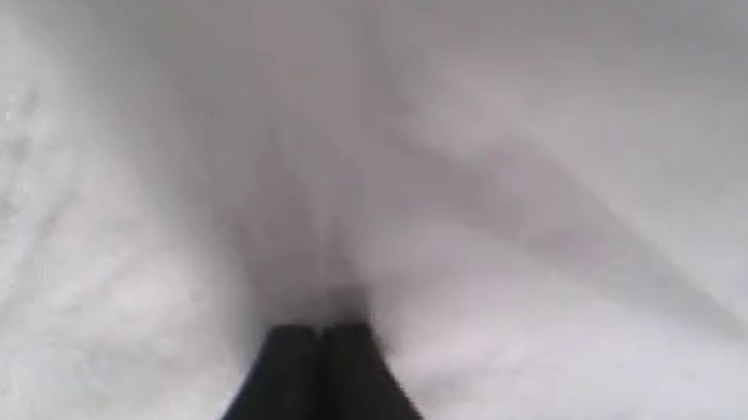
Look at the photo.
what's the in-plane offset to the cloth located at (500, 45) from the tool tip's line
[millimetres] Format: JSON Count right and down as positive.
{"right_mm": 22, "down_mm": -46}
